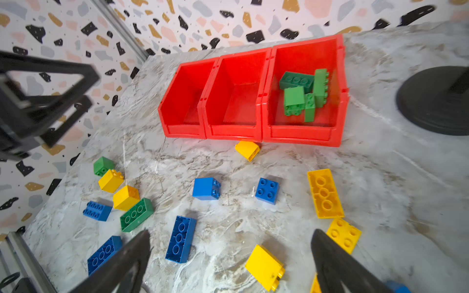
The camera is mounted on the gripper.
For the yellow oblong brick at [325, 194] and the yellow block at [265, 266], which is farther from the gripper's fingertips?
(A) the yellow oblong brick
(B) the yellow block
A
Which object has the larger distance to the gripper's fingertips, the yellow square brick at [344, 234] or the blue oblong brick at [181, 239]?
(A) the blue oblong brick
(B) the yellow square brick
A
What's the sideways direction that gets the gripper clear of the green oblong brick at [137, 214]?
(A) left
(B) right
B
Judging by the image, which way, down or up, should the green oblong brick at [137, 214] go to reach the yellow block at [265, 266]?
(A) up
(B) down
B
